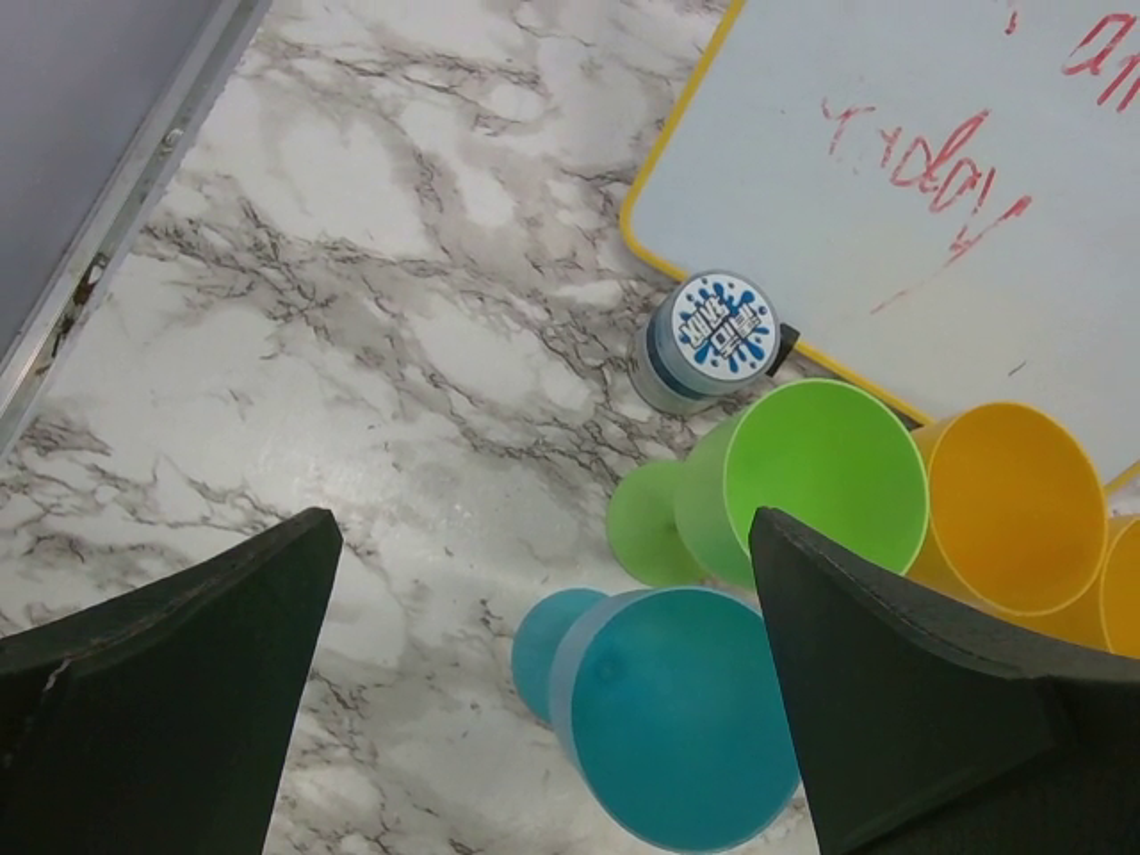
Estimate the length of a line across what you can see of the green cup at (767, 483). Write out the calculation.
True size ≈ 9.4 cm
Edge pixels: (677, 491), (923, 470)
Size in the image = √((923 − 677)² + (491 − 470)²) = 247 px
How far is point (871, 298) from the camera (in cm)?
40.0
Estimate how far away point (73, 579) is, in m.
0.34
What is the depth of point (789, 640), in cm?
12.4
